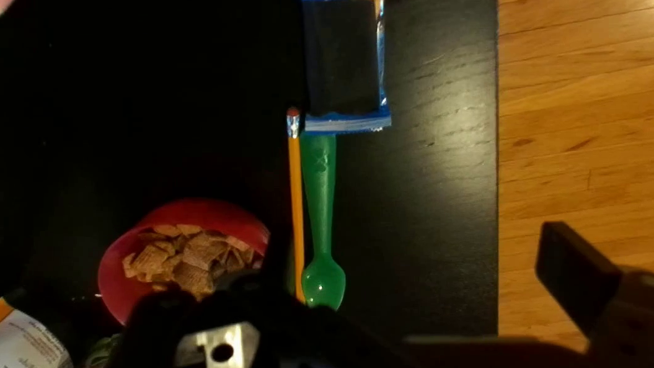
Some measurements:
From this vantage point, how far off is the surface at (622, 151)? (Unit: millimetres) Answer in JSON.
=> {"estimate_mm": 1190}
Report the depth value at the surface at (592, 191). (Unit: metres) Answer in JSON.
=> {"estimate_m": 1.249}
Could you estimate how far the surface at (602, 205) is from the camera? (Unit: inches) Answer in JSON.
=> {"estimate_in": 50.1}
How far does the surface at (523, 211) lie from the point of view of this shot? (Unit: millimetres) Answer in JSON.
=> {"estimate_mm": 1282}
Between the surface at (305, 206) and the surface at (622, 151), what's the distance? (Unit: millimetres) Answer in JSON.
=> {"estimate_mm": 1180}
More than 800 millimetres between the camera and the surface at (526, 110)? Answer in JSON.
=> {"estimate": true}
